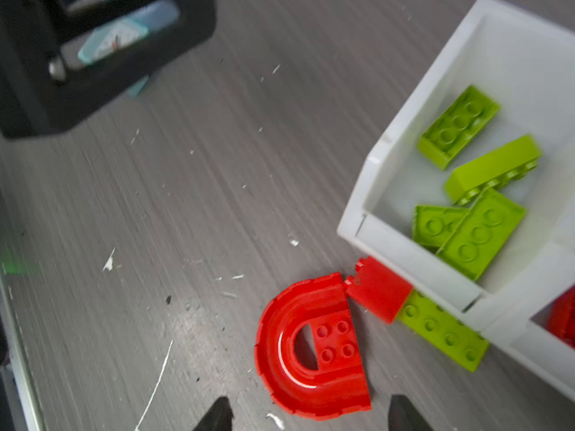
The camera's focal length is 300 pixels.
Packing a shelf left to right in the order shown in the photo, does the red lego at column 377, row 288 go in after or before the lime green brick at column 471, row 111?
before
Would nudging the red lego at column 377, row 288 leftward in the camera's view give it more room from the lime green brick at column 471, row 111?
yes
